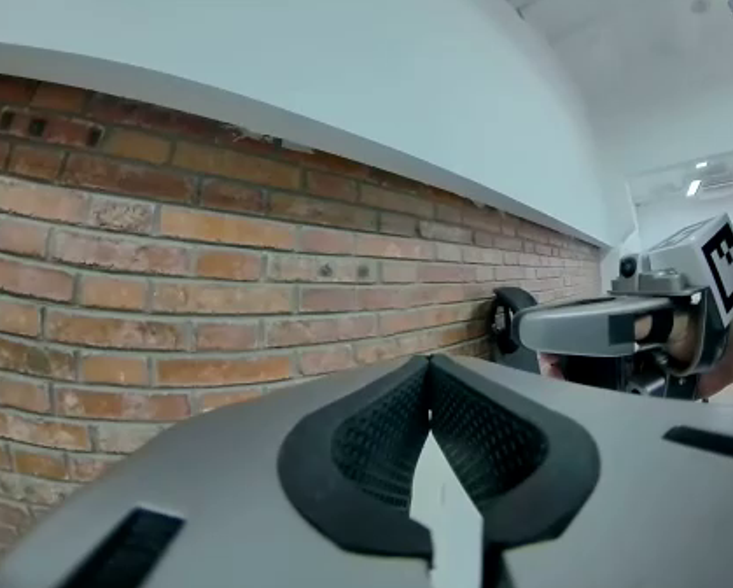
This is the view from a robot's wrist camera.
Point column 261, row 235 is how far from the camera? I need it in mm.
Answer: 470 millimetres
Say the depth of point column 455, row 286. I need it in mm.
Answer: 742 millimetres
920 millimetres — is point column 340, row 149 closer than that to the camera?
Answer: yes
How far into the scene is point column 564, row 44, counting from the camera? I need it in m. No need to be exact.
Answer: 1.12 metres
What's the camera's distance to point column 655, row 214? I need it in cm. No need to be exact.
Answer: 182 centimetres
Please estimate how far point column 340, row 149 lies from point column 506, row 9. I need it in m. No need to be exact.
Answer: 1.43 metres
